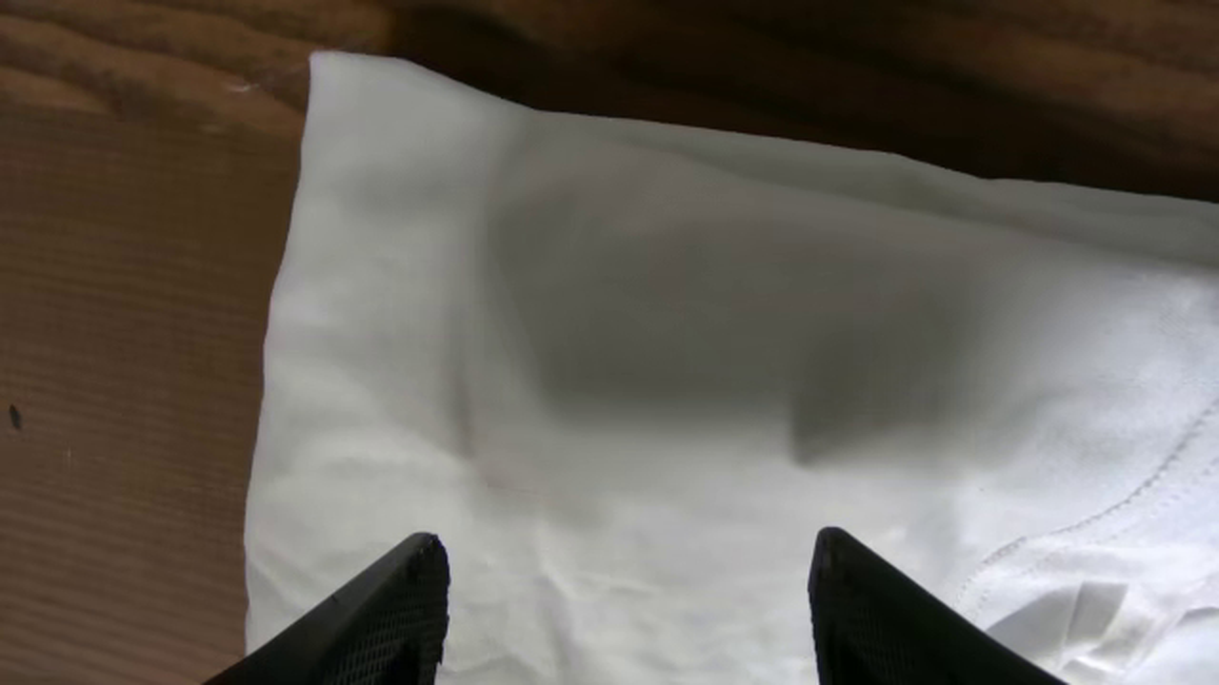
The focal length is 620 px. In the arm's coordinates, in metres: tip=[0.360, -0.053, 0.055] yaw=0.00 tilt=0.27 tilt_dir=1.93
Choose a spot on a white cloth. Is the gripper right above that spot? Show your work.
White cloth: at (658, 345)
Spot straight below the gripper: (630, 449)
Offset right in the picture: about 0.006 m
Offset up in the picture: about 0.024 m
Picture right, in the arm's axes = (cos(yaw), sin(yaw)) = (cos(0.00), sin(0.00)) = (1.000, 0.000)
Picture up, in the arm's axes = (-sin(yaw), cos(yaw)) = (0.000, 1.000)
Move = offset right * picture right + offset up * picture up = 0.006 * (1.000, 0.000) + 0.024 * (0.000, 1.000) = (0.006, 0.024) m
Target = tip + move = (0.360, -0.053) + (0.006, 0.024) = (0.366, -0.029) m
Distance to move = sqrt(0.006^2 + 0.024^2) = 0.025 m
Lined up (within 0.02 m)? 0.025 >= 0.02, so no
